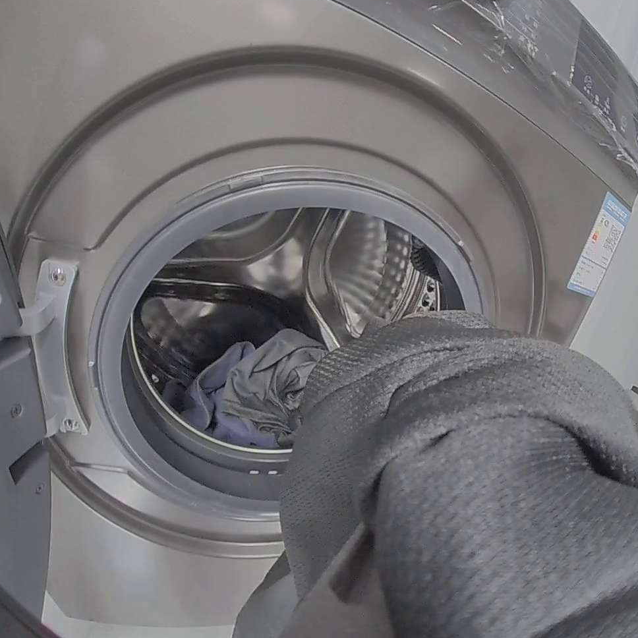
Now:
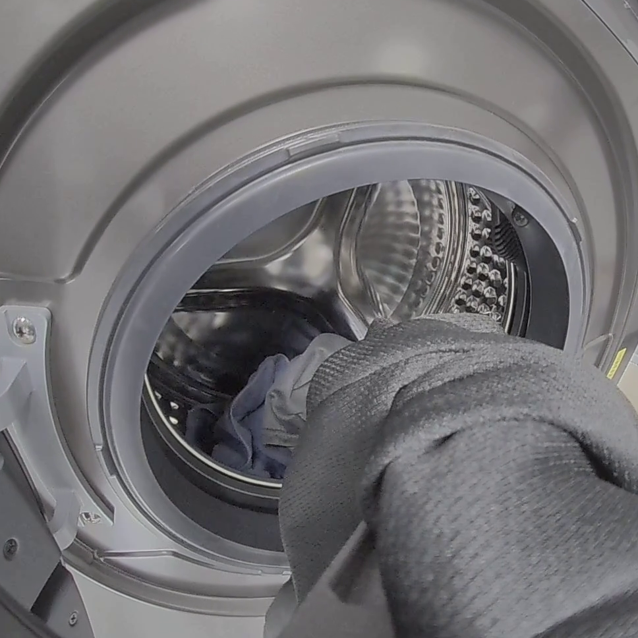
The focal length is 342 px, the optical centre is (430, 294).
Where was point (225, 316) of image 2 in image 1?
[211, 307]
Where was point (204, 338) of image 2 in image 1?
[190, 325]
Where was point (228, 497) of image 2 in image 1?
[183, 444]
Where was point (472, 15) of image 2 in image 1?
[364, 95]
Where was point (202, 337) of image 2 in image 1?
[188, 324]
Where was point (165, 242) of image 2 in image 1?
[157, 235]
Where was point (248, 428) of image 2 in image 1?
[211, 399]
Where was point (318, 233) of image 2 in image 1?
[294, 244]
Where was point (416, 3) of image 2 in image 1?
[321, 91]
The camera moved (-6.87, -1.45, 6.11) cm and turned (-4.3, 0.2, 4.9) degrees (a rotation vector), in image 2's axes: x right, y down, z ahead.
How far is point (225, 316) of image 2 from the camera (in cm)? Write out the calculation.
Match in image 1: (211, 307)
Lens distortion: too large to triangulate
Depth ≈ 40.7 cm
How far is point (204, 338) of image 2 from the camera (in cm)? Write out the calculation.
Match in image 1: (190, 325)
Lens distortion: too large to triangulate
Depth ≈ 41.0 cm
